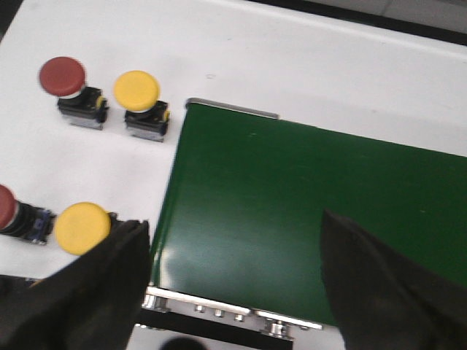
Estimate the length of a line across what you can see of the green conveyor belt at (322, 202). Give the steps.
Physical size ~ 14.7 cm
Endpoints: (298, 317), (337, 132)
Size in pixels = sqrt((337 - 298)**2 + (317 - 132)**2) = 189 px
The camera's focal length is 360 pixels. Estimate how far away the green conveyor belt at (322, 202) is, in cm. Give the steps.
Distance = focal length * physical size / size in pixels = 360 * 14.7 / 189 = 28.0 cm
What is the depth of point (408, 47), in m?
0.42
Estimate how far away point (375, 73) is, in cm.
40.7
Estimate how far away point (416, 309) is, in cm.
7.0
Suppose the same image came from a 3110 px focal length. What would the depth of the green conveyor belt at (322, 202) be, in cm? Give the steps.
Distance = focal length * physical size / size in pixels = 3110 * 14.7 / 189 = 241.9 cm
